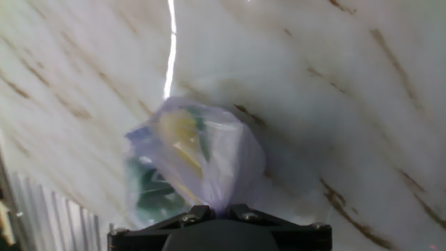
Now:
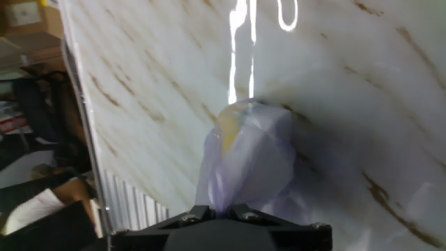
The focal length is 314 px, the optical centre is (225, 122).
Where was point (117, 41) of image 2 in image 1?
[23, 18]
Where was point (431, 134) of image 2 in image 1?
[393, 142]
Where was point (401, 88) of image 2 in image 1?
[367, 93]
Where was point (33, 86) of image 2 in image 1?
out of view
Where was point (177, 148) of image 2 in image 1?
[107, 149]
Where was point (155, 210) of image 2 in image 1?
[80, 216]
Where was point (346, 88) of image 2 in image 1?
[308, 91]
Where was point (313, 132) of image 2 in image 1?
[269, 136]
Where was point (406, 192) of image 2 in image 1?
[363, 198]
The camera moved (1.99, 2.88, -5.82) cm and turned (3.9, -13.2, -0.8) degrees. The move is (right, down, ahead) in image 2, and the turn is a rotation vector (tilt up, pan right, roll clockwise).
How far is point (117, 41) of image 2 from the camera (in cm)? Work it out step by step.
Match in image 1: (23, 18)
Lens distortion: small
Without the rotation = (23, 18) rotated by (-3.9, 13.2, 0.8) degrees = (117, 49)
Shift in y = 49 - 41 = 8 px, too small to triangulate
Depth by eye ≈ 59.4 cm
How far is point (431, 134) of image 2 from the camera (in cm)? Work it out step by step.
Match in image 1: (393, 142)
Lens distortion: small
Without the rotation = (393, 142) rotated by (-3.9, 13.2, 0.8) degrees = (503, 172)
Shift in x = 503 - 431 = 72 px
Pixels from centre = 503 - 225 = 278 px
Depth = (focal length · move right - pixels from centre · move ahead) / shift = (314 · 1.99 - 278 · (-5.82)) / 72 = (624.86 - (-1617.96)) / 72 = 2242.82 / 72 = 31.2 cm
